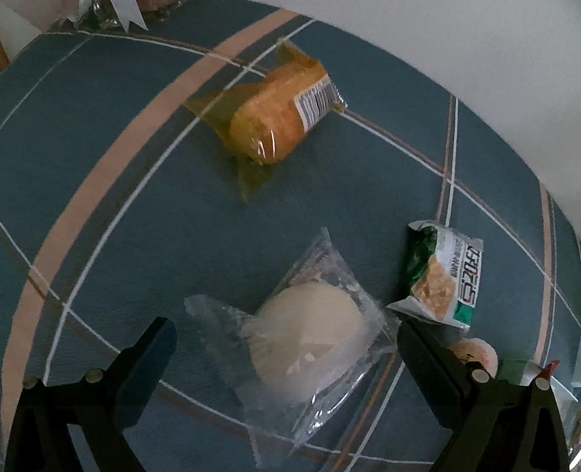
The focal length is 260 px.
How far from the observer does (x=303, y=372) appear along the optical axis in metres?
0.09

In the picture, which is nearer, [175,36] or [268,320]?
[268,320]

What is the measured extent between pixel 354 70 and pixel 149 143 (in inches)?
7.81

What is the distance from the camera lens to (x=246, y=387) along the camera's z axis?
96 mm

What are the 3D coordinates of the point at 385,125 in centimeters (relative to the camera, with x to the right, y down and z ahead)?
(8.1, -9.4, 19.8)

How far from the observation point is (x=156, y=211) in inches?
5.53

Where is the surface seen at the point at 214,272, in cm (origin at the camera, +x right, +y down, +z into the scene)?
(-4.1, 2.0, 13.8)

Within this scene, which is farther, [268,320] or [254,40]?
[254,40]

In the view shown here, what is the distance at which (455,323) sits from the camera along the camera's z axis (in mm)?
130

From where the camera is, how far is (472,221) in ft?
0.62

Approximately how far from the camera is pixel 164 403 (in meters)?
0.11

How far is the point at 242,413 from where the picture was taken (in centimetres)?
11.7

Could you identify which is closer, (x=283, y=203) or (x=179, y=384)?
(x=179, y=384)

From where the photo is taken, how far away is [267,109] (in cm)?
12.5

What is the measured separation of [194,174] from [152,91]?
3.69 inches

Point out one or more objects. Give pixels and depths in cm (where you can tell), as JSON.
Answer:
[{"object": "green-and-white snack packet", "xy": [444, 276], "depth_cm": 13.8}, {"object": "orange cake packet", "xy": [274, 123], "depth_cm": 12.9}, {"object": "clear wrapper", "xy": [308, 336]}]

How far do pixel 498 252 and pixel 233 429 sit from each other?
0.26 m

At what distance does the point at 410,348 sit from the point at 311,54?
254 millimetres
